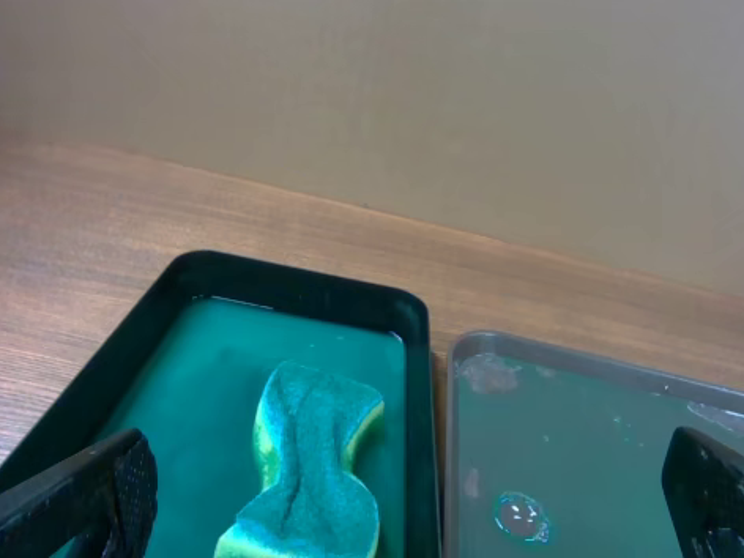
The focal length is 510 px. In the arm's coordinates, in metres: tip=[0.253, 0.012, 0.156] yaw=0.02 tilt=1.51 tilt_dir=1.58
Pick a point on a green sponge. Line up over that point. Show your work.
Green sponge: at (309, 517)
Spot straight below the gripper: below the image
Error right in the image: about -0.011 m
Error up in the image: about 0.079 m
Image right, in the arm's axes = (cos(yaw), sin(yaw)) = (cos(0.02), sin(0.02)) = (1.000, 0.020)
Image up, in the arm's axes = (-sin(yaw), cos(yaw)) = (-0.020, 1.000)
Move = error right * image right + error up * image up = -0.011 * (1.000, 0.020) + 0.079 * (-0.020, 1.000) = (-0.013, 0.079) m
New position = tip + move = (0.253, 0.012) + (-0.013, 0.079) = (0.240, 0.091) m
Distance to move = sqrt((-0.013)^2 + 0.079^2) = 0.080 m
Lined up already (within 0.02 m)? 0.080 >= 0.02, so no
